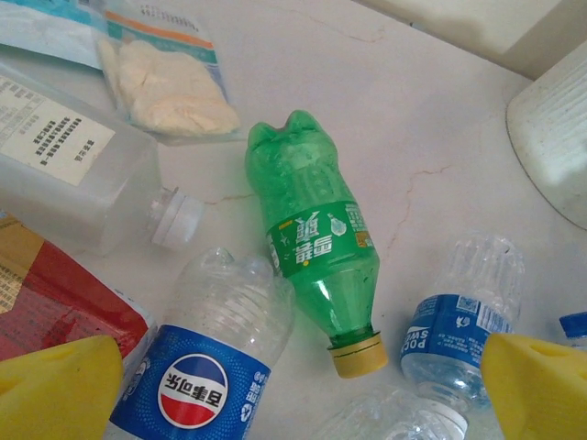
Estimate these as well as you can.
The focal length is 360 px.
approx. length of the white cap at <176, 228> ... 27 millimeters.
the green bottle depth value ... 194 millimeters.
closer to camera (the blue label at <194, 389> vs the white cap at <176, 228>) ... The blue label.
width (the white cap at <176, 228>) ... 17 millimeters.
